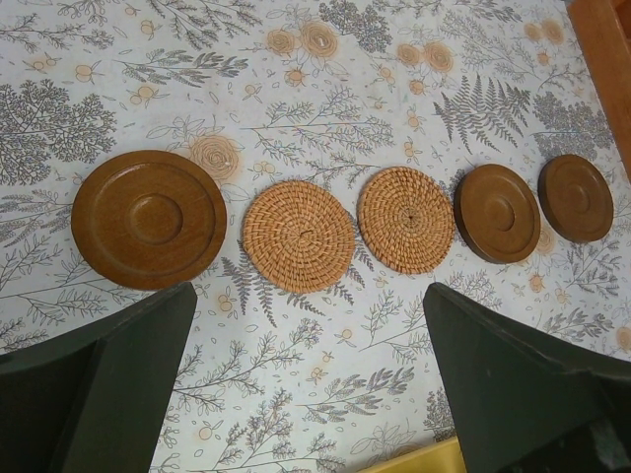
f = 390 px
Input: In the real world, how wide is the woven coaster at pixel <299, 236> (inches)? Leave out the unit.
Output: 3.8
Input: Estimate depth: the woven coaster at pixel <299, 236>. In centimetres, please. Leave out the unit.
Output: 32.9
